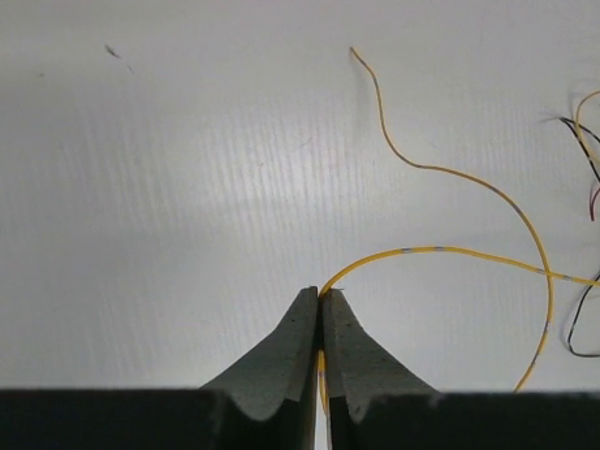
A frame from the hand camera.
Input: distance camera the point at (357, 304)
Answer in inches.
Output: 11.5 inches
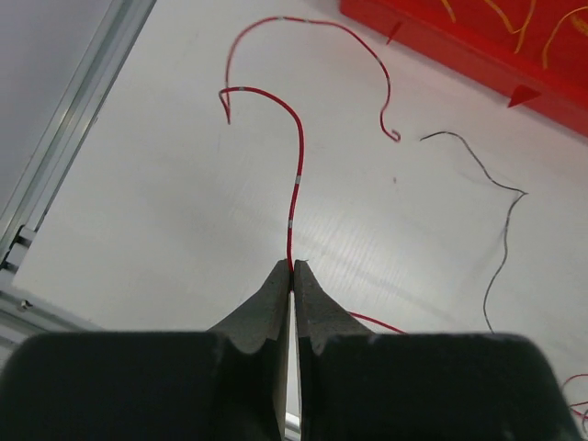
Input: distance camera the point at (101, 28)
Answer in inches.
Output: 14.5 inches
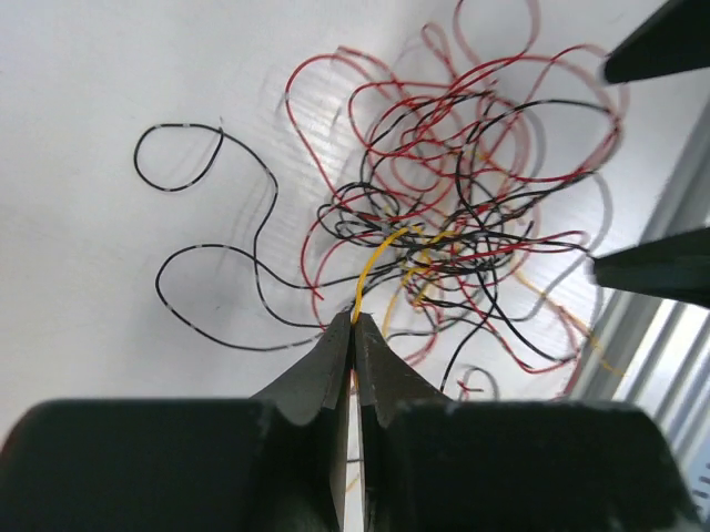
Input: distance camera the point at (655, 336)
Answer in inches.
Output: 11.1 inches
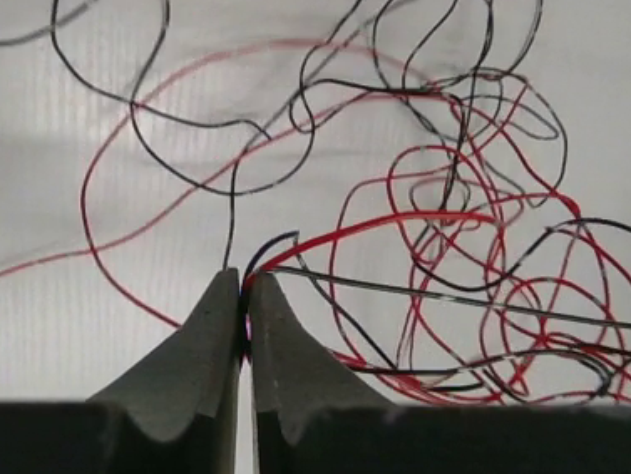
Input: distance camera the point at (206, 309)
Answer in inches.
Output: 4.5 inches
